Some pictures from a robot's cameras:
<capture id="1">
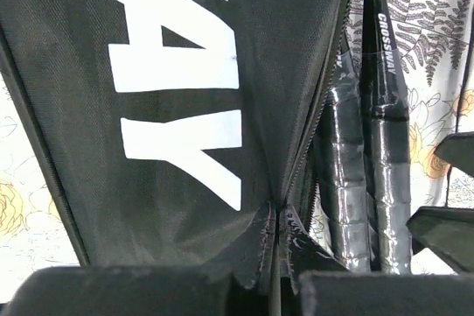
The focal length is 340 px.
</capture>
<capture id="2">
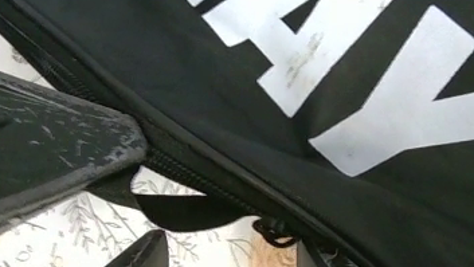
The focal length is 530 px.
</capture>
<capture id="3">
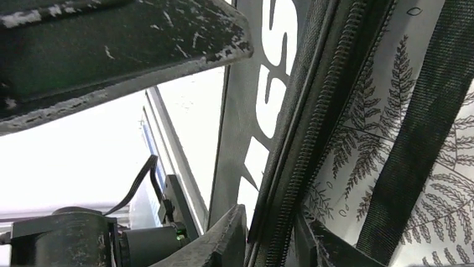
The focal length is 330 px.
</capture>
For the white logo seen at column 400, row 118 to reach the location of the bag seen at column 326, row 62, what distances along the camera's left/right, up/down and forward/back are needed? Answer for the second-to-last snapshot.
Left by 2.1 centimeters, up by 1.6 centimeters, forward by 0.2 centimeters

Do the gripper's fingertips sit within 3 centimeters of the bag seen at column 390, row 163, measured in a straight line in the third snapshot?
No

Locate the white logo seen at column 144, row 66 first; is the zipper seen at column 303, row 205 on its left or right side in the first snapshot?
Right

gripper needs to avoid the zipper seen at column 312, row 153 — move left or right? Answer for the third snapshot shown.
Left

